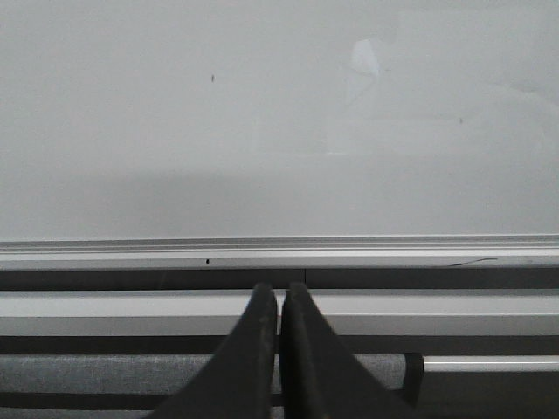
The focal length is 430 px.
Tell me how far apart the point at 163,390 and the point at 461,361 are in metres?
0.221

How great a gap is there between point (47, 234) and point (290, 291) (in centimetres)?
27.1

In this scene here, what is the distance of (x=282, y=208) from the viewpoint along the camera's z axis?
0.294m

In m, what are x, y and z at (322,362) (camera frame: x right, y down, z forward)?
(0.007, 0.030, 0.076)

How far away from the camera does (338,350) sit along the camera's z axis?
0.264 feet

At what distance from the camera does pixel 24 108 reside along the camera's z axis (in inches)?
10.21

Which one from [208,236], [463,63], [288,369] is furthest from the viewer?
[208,236]

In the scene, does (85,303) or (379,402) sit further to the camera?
(85,303)

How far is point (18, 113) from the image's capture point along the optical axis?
260 mm

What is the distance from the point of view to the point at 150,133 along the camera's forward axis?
26.8 cm

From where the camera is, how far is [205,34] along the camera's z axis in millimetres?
241

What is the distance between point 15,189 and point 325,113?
0.690ft

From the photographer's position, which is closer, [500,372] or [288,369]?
[288,369]

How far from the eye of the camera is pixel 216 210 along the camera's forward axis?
11.60 inches

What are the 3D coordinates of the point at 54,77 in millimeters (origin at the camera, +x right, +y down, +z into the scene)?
(-130, -66, 251)

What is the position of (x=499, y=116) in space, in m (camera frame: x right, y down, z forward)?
(0.131, -0.045, 0.260)

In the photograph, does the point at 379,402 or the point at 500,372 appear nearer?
the point at 379,402

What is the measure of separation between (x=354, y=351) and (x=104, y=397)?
19.2 centimetres

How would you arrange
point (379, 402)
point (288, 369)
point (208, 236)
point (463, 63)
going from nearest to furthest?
point (379, 402) → point (288, 369) → point (463, 63) → point (208, 236)

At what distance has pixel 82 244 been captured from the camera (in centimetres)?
30.0

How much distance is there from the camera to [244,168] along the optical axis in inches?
10.99

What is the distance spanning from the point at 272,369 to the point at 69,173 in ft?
0.818

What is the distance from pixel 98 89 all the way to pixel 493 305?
27.9 centimetres
